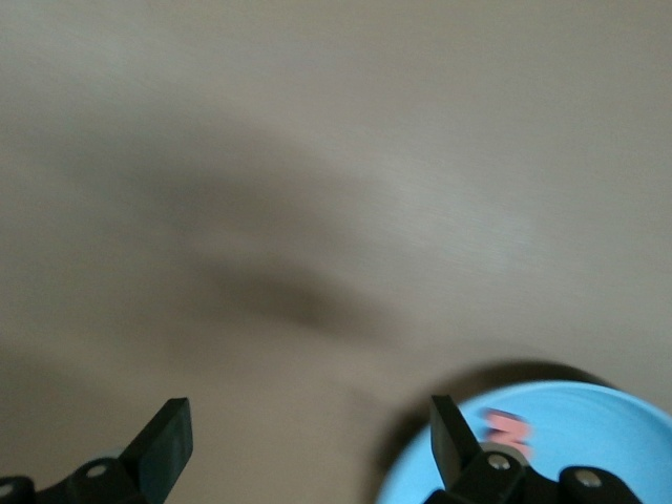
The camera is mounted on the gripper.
In an image editor, if I drag the red letter at x=509, y=431 horizontally until it overlaps the gripper, which direction, left or right, do I drag?
a. left
b. right

a. left

If only the right half of the picture were kept, would the red letter at x=509, y=431 be cropped out?
a. yes
b. no

b. no

